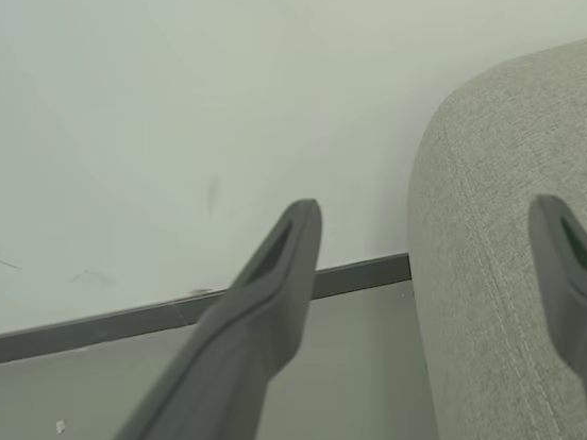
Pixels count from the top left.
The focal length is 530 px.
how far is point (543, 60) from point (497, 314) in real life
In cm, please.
19.3 centimeters
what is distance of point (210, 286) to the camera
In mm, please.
661 millimeters
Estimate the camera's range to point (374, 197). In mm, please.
561 millimeters
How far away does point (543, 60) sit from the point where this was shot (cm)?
31.2 centimeters
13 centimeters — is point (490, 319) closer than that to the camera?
no
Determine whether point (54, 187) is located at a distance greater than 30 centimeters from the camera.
yes
